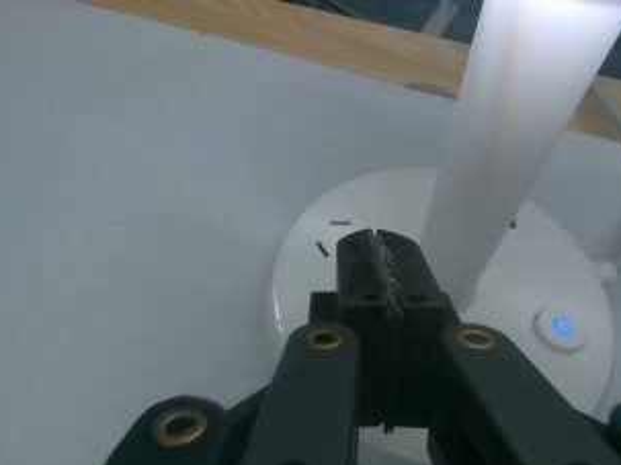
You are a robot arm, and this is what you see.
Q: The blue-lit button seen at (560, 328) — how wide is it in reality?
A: 1.7cm
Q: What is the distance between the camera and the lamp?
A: 15.6cm
